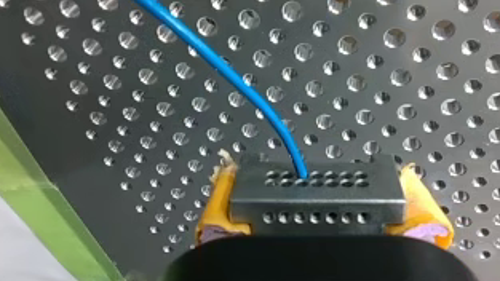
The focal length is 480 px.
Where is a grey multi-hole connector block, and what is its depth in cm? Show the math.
Position in the image: (345, 201)
Edge pixels: (232, 194), (403, 194)
Span in pixels = 403 - 232 = 171 px
Real span ≈ 4.0 cm
Distance = focal length * real span / span in pixels = 480 * 4.0 / 171 = 11.2 cm
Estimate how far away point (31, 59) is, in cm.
23.8
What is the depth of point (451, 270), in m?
0.08
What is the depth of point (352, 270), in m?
0.08
